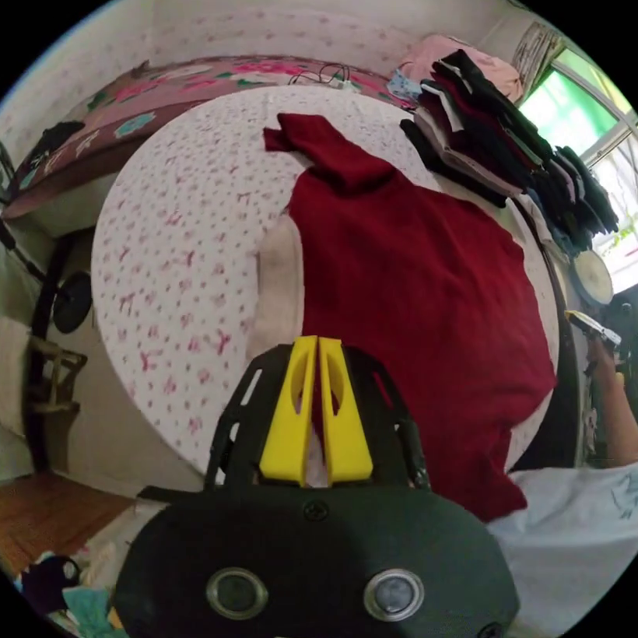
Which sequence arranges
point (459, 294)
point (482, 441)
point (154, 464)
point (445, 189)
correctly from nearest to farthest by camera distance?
point (154, 464)
point (482, 441)
point (459, 294)
point (445, 189)

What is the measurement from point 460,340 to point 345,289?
0.213 m

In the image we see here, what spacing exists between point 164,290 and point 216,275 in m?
0.077

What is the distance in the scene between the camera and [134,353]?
0.727 ft

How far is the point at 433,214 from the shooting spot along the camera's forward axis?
40.0 cm

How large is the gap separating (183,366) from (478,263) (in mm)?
576

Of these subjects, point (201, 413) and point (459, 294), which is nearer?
point (201, 413)

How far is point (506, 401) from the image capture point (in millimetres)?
303

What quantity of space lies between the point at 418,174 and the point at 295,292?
1.641 feet

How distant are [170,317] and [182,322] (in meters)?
0.021

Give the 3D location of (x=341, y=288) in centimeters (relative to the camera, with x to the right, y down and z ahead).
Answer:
(3.0, -4.3, 29.9)

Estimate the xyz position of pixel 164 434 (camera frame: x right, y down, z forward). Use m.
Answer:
(-0.189, 0.135, 0.201)

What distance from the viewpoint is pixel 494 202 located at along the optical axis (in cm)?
56.4

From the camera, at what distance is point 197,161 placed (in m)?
0.345

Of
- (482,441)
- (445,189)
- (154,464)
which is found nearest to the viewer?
(154,464)

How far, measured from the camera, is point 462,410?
286 millimetres

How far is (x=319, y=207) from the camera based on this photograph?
1.064ft

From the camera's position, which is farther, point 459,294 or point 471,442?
point 459,294

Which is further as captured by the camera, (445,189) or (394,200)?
(445,189)

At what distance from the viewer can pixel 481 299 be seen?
0.362 m

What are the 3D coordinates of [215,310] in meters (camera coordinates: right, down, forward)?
(-0.132, -0.014, 0.265)

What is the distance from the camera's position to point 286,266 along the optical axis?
0.936ft

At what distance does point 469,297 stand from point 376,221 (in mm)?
220
